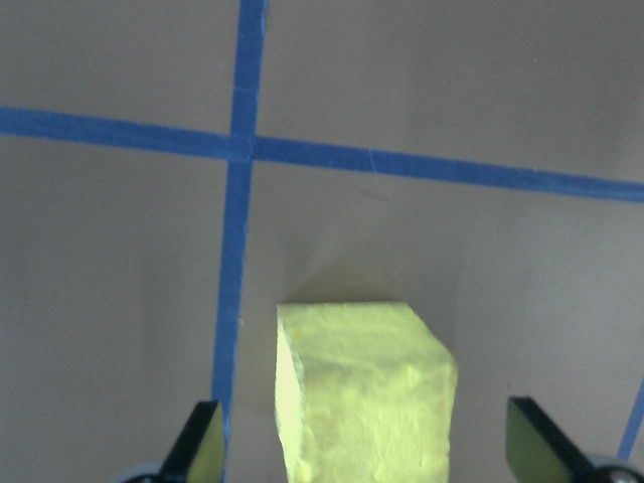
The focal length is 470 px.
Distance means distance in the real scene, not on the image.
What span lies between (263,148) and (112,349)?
11.0 cm

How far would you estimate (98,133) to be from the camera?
0.584 feet

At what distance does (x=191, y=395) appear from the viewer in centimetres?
21.6

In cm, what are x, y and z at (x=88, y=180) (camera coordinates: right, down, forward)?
(-9.4, -2.3, 18.2)

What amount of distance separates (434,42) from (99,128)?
0.451 feet

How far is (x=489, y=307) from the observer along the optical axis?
23.3 cm

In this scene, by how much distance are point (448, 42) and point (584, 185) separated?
0.097 meters

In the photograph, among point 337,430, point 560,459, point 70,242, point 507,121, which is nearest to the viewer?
point 560,459

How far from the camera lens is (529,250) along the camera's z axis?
0.229 metres

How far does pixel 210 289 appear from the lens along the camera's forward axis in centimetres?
20.4

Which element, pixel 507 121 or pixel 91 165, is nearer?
pixel 91 165

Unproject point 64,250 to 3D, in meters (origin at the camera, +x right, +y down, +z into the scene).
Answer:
(-0.106, 0.005, 0.188)

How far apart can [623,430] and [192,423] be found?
0.877 feet

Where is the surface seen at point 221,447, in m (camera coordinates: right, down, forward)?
(-0.032, 0.064, 0.143)

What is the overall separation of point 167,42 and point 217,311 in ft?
0.366

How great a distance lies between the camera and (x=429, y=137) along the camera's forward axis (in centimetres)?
20.3

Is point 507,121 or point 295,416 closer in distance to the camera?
point 295,416

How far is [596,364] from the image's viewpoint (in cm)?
25.7

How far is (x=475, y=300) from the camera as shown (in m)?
0.231

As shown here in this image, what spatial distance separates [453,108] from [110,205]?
14.9 centimetres

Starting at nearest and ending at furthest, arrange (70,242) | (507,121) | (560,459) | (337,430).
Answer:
(560,459), (337,430), (70,242), (507,121)

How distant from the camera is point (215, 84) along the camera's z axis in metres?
0.181

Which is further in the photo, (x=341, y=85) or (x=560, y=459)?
(x=341, y=85)
